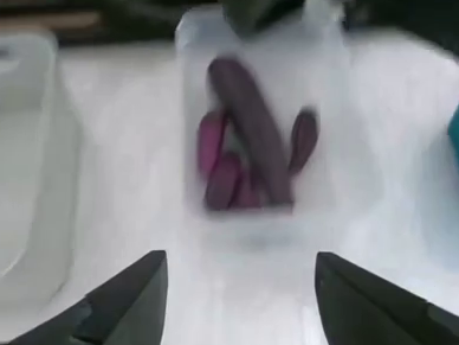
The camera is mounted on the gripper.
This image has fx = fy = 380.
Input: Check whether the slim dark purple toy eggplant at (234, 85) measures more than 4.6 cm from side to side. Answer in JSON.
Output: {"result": false}
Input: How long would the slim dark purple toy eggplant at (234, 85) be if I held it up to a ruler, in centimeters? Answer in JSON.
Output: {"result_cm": 13.1}
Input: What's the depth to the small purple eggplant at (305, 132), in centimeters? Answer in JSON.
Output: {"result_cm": 30.6}
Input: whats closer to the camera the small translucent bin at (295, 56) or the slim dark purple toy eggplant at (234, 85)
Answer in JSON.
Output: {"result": "slim dark purple toy eggplant"}
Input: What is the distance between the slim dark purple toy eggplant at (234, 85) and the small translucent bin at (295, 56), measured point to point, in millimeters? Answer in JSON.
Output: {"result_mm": 104}
